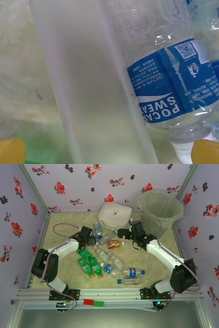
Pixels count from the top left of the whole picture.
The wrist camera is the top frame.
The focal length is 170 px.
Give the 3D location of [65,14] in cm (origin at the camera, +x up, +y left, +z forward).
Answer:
(5.0, 3.3, 12.6)

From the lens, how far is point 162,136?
0.17m

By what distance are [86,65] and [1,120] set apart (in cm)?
10.6

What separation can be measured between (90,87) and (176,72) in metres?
0.06

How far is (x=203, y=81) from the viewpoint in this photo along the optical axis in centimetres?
11.4

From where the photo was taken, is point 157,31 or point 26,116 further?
point 26,116

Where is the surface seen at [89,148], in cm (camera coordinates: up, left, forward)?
(-4.4, 1.3, 11.3)

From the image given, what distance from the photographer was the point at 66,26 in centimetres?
12.4

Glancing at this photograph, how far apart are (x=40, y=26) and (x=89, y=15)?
0.04m

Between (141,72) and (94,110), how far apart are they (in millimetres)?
43

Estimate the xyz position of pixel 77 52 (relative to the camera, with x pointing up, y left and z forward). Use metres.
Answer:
(0.021, 0.022, 0.121)

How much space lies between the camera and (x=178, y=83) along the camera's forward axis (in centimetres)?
11.3

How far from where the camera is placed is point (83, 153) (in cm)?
11.3

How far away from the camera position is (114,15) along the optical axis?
0.444ft

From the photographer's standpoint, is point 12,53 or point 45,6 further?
point 12,53

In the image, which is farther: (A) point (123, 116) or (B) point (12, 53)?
(B) point (12, 53)

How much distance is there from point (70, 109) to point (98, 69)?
3.4 cm

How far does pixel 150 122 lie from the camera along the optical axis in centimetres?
13.0

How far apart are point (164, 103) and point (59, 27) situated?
92mm

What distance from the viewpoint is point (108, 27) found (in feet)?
0.41

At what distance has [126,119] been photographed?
0.12 meters
